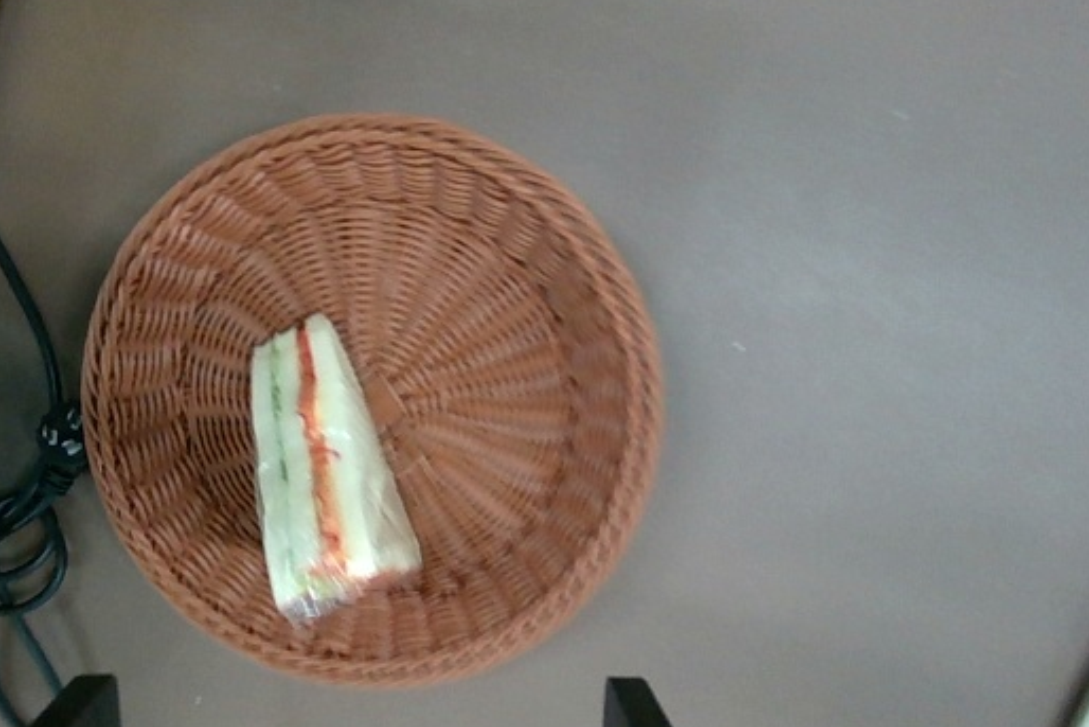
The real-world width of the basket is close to 29 cm.
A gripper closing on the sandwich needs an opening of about 6 cm.
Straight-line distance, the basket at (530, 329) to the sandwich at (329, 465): 14 cm.
